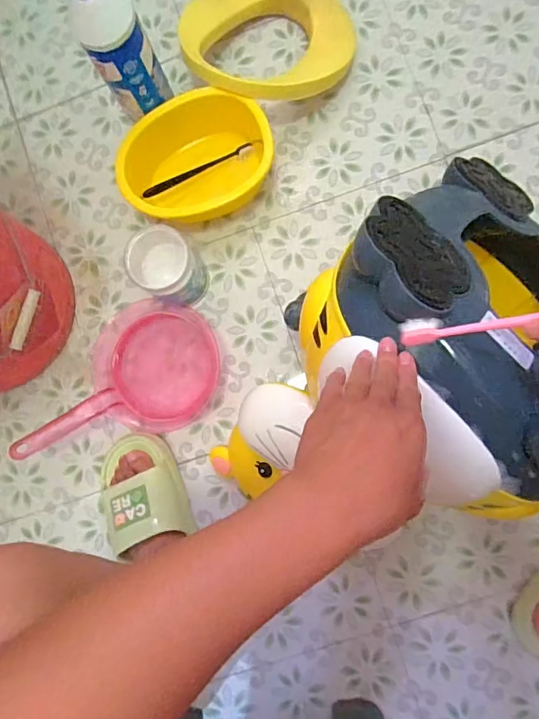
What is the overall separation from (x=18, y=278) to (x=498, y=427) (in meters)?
0.534

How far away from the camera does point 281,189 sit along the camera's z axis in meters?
0.702

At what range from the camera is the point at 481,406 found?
1.202ft

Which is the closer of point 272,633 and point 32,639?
point 32,639

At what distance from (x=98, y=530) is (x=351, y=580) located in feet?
1.213

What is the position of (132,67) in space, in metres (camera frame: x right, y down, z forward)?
(-0.165, -0.351, 0.568)

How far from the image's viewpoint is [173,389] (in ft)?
2.275

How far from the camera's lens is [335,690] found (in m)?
0.655

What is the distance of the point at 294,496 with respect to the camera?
0.786 ft

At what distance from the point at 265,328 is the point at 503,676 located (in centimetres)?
57.8

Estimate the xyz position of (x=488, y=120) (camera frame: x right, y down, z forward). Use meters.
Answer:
(0.327, -0.356, 0.705)

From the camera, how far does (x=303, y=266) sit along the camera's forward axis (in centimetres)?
69.4

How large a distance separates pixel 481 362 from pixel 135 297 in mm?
514

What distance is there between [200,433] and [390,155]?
0.498 meters

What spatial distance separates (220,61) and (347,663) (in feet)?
2.994

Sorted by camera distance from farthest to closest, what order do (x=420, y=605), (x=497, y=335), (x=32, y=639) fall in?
(x=420, y=605) → (x=497, y=335) → (x=32, y=639)

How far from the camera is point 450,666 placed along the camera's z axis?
64.3 centimetres

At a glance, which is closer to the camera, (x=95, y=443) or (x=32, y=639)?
(x=32, y=639)

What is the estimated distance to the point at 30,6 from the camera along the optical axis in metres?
0.770

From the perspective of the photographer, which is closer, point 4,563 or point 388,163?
point 4,563

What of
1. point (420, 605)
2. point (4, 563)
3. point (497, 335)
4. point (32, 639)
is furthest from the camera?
point (420, 605)

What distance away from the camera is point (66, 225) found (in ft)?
2.399

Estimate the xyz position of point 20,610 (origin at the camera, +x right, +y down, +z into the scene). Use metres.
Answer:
(-0.132, 0.133, 0.251)
